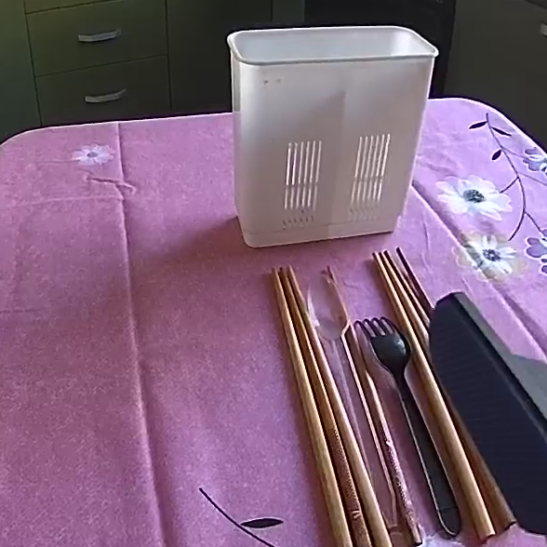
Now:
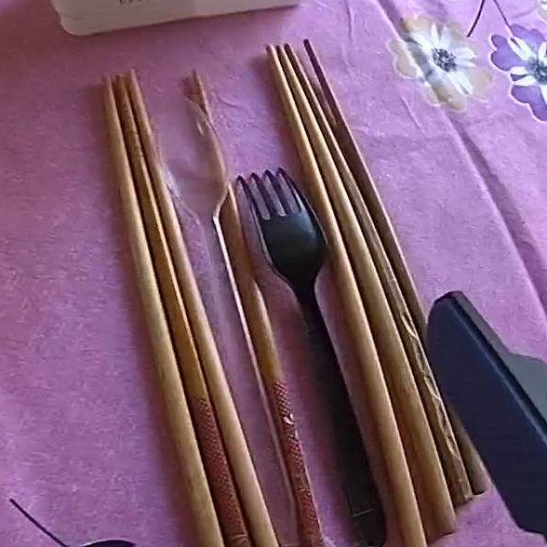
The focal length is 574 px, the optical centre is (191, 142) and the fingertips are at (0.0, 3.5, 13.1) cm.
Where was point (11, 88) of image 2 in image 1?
[213, 274]
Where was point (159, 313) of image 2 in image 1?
[307, 386]
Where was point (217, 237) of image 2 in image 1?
[344, 349]
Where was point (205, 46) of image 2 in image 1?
[334, 255]
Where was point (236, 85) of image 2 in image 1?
[354, 275]
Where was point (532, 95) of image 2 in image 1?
out of view
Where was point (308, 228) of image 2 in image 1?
[400, 344]
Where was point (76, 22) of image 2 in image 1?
[255, 237]
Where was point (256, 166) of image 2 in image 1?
[367, 315]
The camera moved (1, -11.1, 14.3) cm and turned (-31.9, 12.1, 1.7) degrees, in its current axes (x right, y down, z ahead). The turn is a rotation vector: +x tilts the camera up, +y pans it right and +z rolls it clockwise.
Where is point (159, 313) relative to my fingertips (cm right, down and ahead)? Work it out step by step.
Same point in image 1: (307, 386)
Lens distortion: too large to triangulate
Depth ≈ 21.0 cm
Right of the camera ≈ -1.2 cm
Down from the camera ≈ 6.5 cm
From the fingertips = (right, down, depth) − fingertips = (-1.2, 6.5, 21.0) − (0.0, 3.5, 13.1) = (-1.2, 3.0, 7.9) cm
Would the fingertips close on that exact spot? no
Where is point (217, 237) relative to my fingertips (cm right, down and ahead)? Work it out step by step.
Same point in image 1: (344, 349)
Lens distortion: too large to triangulate
Depth ≈ 23.0 cm
Right of the camera = (x − centre x) × depth / focal length = (217 − 191) × 23.0 / 574 = 1.0 cm
Down from the camera = (y − centre y) × depth / focal length = (237 − 142) × 23.0 / 574 = 3.8 cm
From the fingertips = (right, down, depth) − fingertips = (1.0, 3.8, 23.0) − (0.0, 3.5, 13.1) = (1.0, 0.3, 9.9) cm
Would the fingertips close on that exact spot? no
